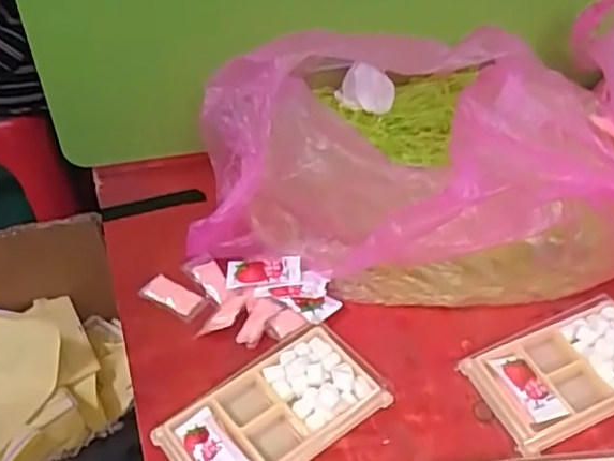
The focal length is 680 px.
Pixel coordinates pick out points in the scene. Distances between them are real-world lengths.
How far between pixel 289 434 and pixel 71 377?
849mm

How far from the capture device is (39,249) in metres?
1.166

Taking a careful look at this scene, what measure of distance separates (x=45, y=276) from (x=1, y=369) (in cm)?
16.6

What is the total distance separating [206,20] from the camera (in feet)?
1.547

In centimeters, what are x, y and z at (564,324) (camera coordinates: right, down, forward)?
(19.0, 6.9, 49.4)

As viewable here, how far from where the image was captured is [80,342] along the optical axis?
1238mm

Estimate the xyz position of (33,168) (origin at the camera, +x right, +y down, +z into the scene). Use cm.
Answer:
(-53.2, -12.0, 135.9)

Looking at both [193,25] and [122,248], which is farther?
[122,248]

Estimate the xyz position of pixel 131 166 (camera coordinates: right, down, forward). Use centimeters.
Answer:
(-16.5, -6.0, 65.2)

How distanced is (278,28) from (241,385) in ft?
0.844

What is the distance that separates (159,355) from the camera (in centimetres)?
49.1

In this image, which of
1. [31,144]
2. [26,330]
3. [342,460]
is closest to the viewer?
[342,460]

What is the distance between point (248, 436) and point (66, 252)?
82.3 cm

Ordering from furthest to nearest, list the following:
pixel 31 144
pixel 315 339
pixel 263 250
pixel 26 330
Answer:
pixel 31 144, pixel 26 330, pixel 263 250, pixel 315 339

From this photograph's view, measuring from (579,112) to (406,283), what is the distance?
7.92 inches

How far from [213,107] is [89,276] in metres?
0.748

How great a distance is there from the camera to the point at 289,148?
0.519 m

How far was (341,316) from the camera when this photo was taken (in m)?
0.512

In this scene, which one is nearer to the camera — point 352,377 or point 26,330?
point 352,377

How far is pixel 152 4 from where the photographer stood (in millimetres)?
448

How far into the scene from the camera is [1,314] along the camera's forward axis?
1.164 m

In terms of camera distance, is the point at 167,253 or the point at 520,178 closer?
the point at 520,178

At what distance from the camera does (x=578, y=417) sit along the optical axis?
43.6 centimetres
